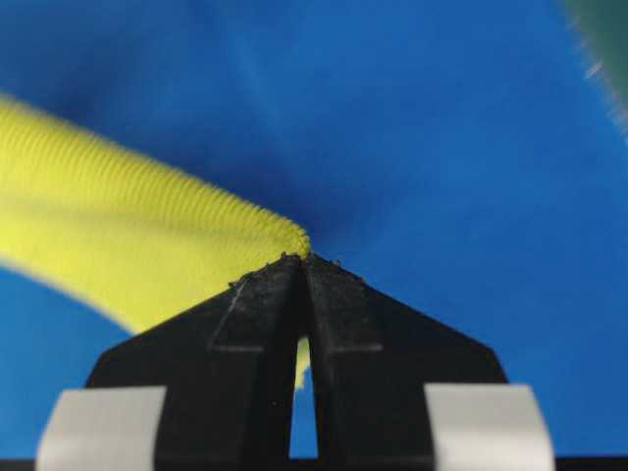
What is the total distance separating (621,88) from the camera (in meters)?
0.348

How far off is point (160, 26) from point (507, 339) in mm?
258

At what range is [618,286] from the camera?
31.9cm

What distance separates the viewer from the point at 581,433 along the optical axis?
302 mm

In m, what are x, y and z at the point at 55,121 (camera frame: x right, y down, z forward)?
(-0.142, -0.069, 0.356)

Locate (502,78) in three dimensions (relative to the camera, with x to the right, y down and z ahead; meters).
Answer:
(0.107, -0.092, 0.353)

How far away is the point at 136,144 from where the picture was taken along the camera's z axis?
0.350 m

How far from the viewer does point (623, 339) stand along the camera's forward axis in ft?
1.026

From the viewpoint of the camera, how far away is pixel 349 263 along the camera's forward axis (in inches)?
12.95

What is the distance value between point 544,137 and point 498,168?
1.19 inches

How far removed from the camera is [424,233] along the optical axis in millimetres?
332

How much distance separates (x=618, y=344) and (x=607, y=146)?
105mm

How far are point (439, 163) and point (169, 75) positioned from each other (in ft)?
0.520

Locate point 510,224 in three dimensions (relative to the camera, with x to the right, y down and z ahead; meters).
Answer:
(0.104, -0.011, 0.331)

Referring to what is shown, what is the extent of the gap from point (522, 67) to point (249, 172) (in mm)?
162

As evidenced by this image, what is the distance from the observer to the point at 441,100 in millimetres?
351

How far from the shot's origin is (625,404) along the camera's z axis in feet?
0.999

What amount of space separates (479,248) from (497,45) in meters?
0.119
